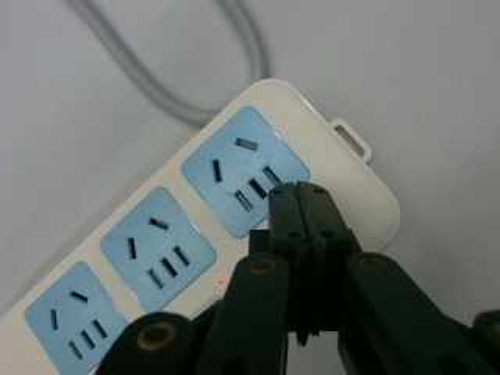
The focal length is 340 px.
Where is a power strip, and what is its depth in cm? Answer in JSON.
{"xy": [152, 263], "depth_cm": 12.1}
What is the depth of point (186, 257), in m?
0.118
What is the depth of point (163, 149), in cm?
15.4
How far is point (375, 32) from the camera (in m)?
0.141
